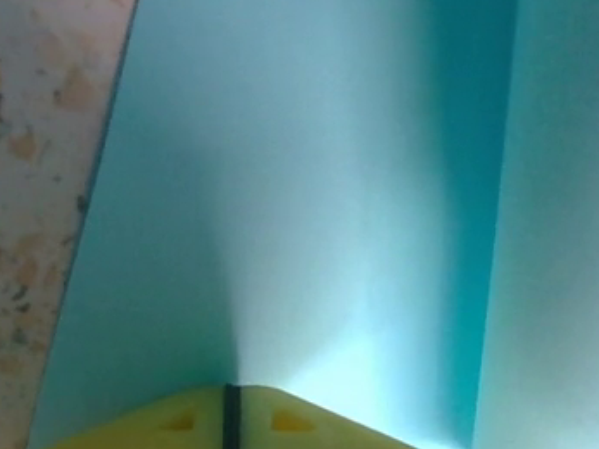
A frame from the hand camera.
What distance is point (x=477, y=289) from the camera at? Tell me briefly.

Around 118 millimeters.

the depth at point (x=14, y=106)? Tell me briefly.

About 57 millimeters from the camera.

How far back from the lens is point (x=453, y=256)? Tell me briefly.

The depth is 109 millimeters.

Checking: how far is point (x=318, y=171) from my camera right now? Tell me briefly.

Around 84 millimeters.

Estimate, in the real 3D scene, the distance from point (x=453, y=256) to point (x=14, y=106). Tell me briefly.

About 73 millimeters, straight-line.

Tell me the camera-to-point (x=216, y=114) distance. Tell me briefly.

It's 71 millimeters away.

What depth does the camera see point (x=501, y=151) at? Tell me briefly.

Maybe 103 millimeters.

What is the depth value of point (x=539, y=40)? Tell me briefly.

Somewhere near 91 millimeters.

